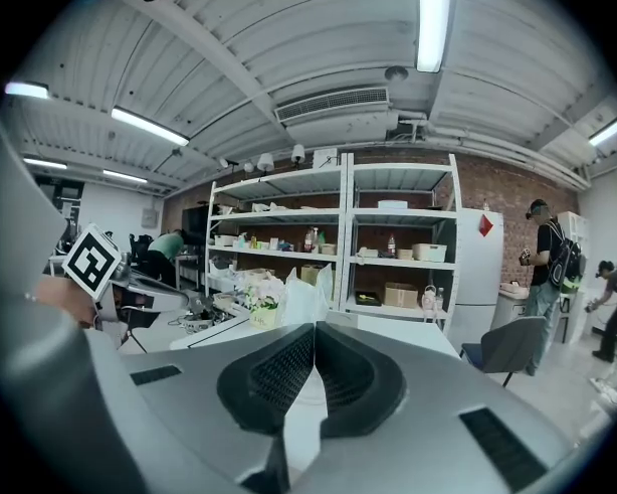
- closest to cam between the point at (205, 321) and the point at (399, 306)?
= point at (399, 306)
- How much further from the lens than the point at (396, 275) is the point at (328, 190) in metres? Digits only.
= 0.32
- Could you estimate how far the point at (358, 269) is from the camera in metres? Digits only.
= 1.84
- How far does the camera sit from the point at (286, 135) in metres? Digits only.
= 1.92
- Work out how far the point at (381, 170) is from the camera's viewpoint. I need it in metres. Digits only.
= 1.25
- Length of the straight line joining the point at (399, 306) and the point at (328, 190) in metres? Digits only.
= 1.61
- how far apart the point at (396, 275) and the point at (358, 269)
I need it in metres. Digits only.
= 0.48
